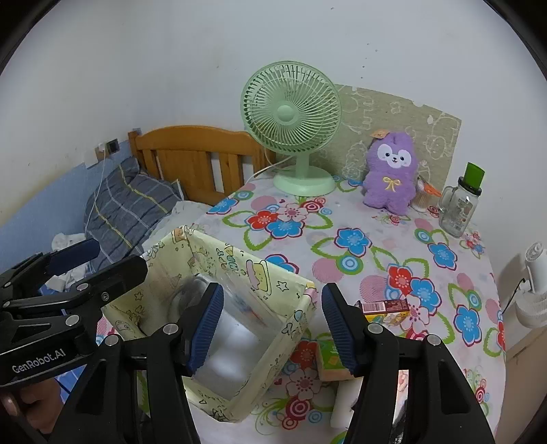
Query: Any idea how far pixel 332,122 is from pixel 405,221 in cm? Roughly is fine.
Result: 29 cm
Query: What's the camera's distance to pixel 112,114 in cm? Roughly is fine.
Result: 84 cm
Query: Tell me the distance from the viewpoint to pixel 302,257. Report lengths in cm. Roughly is fine.
Result: 36 cm
Query: So how far is pixel 270,168 from pixel 302,257 in cm? Roughly is fine.
Result: 40 cm
Query: How far from the camera would you say pixel 332,122 is in cm? Roughly is fine.
Result: 37 cm
Query: Which of these is closer to the viewer: pixel 405,221 or pixel 270,168?
Result: Pixel 405,221
